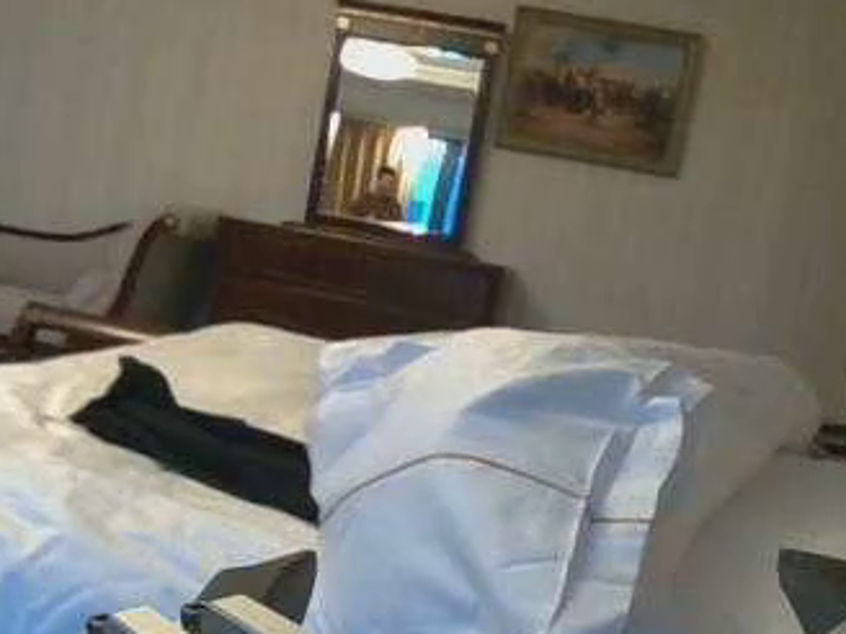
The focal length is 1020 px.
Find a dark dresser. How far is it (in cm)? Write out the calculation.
Position in the image: (310, 279)
Edges: (219, 266), (497, 309)
Apparent size = √((497 - 219)² + (309 - 266)²) = 281 px
Physical size ≈ 110.0 cm
Distance = focal length · physical size / apparent size = 1020 · 110.0 / 281 = 399.3 cm
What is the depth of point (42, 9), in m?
4.47
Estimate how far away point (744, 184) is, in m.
4.29
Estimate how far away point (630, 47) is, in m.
4.29
